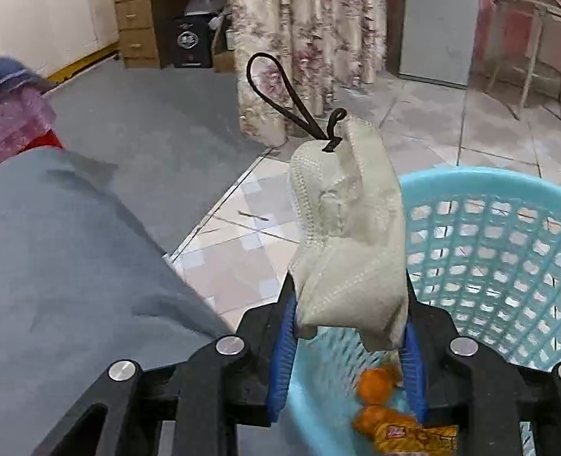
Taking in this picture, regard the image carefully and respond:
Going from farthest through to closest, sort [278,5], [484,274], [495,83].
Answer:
1. [495,83]
2. [278,5]
3. [484,274]

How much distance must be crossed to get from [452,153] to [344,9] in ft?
2.157

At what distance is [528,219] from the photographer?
23.9cm

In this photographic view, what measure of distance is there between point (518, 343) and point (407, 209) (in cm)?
19.8

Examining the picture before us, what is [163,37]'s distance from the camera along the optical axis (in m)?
1.914

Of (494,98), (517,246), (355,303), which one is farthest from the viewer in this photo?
(494,98)

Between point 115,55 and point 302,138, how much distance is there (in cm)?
215.3

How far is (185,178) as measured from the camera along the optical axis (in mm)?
1146

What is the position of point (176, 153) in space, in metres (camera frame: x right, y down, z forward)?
(-0.384, -0.258, 1.258)

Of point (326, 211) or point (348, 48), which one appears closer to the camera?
point (326, 211)

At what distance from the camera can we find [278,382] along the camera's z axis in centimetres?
7.6

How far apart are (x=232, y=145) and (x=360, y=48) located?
2.108ft

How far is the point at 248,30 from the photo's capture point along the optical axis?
868mm

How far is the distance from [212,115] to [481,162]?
3.497 feet

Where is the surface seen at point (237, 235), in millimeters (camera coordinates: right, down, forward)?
(-112, 20, 940)

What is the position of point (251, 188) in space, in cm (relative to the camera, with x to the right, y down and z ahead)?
(-8.8, -11.5, 107.4)

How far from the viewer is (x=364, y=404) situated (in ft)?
1.120

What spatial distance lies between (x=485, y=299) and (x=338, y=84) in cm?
118.6

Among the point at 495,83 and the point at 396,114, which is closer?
the point at 396,114

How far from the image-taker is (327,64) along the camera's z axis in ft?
3.805

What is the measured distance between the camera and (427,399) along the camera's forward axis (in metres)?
0.063

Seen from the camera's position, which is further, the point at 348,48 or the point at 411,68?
the point at 411,68

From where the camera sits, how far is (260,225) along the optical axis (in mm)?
958
